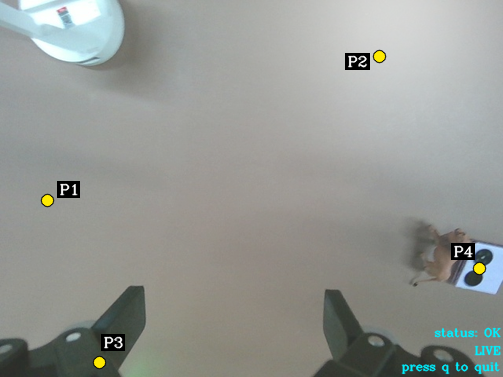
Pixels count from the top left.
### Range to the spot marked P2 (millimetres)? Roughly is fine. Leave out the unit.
430

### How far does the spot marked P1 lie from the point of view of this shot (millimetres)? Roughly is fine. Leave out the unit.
491

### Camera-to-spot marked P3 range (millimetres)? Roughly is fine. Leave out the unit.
86

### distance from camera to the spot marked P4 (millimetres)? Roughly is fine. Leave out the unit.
489

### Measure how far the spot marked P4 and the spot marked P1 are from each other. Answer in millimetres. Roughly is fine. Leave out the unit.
710

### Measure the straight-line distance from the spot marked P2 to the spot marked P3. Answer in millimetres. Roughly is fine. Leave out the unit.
476

